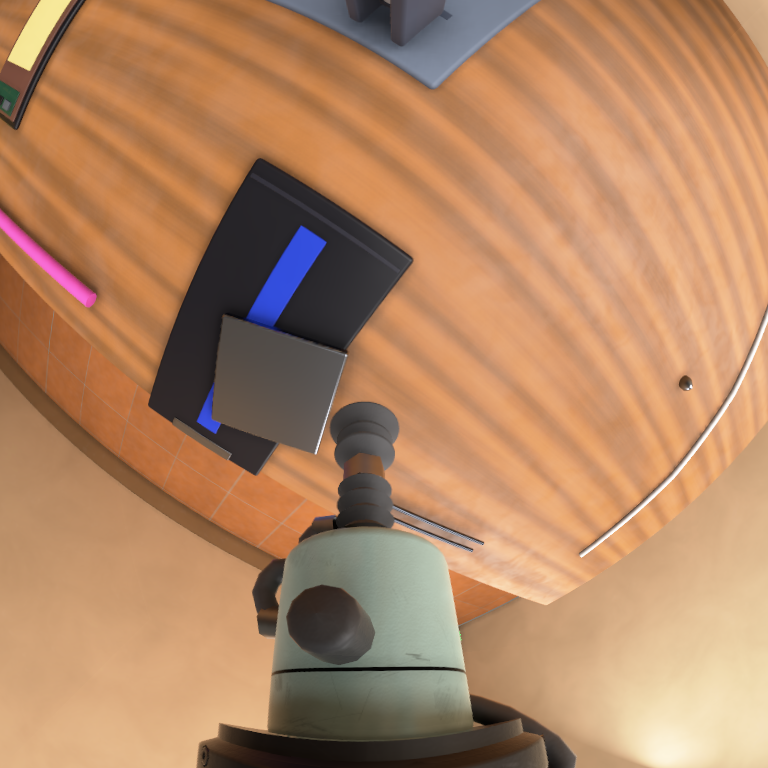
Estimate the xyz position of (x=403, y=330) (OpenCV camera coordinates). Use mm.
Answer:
(17, -47, 305)

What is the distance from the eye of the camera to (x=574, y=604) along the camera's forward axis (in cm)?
155.2

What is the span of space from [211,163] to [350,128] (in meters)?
0.125

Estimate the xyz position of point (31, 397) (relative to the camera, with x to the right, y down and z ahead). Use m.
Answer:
(-1.893, 0.072, 1.174)

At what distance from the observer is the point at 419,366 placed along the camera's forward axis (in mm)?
321

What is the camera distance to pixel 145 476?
1474 mm

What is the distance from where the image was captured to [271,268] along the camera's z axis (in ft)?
0.895

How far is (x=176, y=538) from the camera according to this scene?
138.6 cm

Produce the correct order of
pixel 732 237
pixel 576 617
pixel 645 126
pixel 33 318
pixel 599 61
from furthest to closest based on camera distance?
pixel 576 617 > pixel 33 318 > pixel 732 237 > pixel 645 126 > pixel 599 61

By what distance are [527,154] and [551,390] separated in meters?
0.228

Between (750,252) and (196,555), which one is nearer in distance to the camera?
(750,252)

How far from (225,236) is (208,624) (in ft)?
5.444

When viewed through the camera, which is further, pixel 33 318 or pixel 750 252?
pixel 33 318

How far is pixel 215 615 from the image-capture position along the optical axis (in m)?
1.228

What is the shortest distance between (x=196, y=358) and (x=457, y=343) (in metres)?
0.255

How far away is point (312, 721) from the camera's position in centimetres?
3.5

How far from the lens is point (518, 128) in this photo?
0.217 metres

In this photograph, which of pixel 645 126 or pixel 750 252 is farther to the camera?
pixel 750 252

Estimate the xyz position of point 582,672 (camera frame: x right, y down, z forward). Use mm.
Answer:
(1073, 1560, 1193)

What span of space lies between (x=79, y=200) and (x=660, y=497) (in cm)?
88.3

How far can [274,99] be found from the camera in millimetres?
210

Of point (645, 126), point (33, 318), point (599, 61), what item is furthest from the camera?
point (33, 318)

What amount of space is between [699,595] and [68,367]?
3.270 metres
